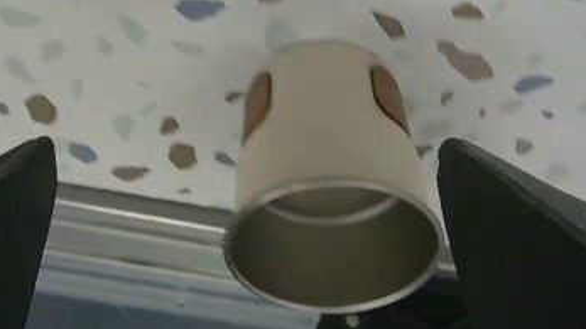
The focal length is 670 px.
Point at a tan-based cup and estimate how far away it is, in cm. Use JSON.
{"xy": [333, 233], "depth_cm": 28.1}
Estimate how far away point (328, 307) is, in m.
0.26
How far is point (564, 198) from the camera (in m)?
0.10
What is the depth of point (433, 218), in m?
0.22
